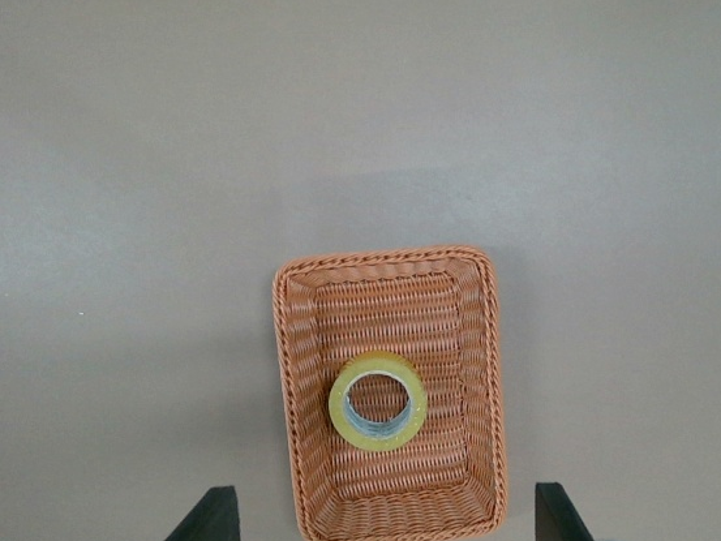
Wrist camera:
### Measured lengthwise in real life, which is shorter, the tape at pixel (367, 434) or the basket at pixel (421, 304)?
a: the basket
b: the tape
b

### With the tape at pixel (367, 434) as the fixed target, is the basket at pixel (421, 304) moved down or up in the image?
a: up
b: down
b

